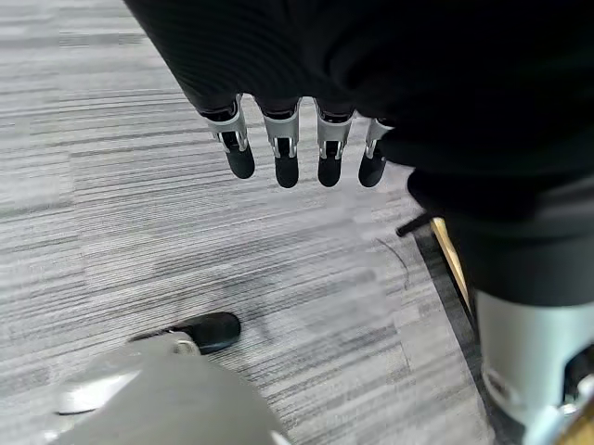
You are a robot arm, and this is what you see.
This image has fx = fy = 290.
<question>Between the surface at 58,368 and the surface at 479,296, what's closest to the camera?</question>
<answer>surface at 479,296</answer>
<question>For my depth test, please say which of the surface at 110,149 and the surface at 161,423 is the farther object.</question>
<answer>surface at 110,149</answer>
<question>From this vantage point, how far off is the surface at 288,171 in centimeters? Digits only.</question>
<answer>19.0</answer>
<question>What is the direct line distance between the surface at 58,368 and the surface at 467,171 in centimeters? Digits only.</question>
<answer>61.1</answer>
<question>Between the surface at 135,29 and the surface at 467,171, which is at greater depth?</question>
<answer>surface at 135,29</answer>
